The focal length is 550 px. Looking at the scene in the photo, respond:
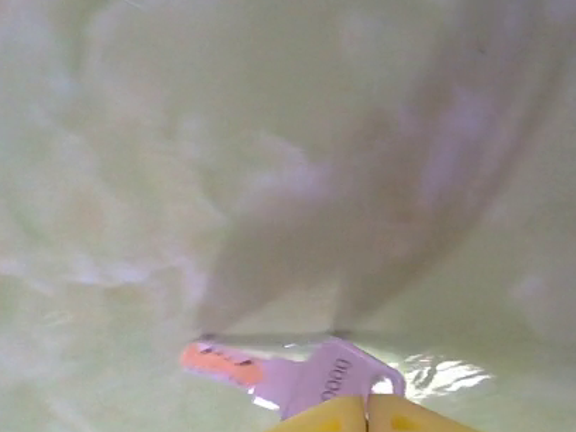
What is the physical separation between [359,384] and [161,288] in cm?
5.0

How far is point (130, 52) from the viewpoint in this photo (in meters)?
0.117

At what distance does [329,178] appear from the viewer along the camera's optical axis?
10.6cm

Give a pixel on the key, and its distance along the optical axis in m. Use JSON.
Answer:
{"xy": [314, 374], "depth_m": 0.115}

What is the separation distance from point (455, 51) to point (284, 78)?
0.032 metres

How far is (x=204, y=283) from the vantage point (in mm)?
124

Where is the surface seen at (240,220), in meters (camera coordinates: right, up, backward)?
(-0.010, -0.001, -0.117)

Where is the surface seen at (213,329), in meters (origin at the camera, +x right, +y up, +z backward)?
(-0.016, -0.025, -0.127)

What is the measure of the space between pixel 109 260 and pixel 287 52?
65mm

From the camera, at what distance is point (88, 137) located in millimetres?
127

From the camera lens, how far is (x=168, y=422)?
14.0 centimetres

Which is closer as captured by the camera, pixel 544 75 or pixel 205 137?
pixel 544 75

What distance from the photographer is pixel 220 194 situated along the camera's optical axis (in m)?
0.117

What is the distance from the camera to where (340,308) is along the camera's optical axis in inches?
4.42

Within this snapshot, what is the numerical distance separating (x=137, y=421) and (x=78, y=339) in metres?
0.025

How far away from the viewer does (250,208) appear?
0.115 metres

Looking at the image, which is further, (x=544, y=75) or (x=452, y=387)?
(x=452, y=387)

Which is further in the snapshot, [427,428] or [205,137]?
[205,137]
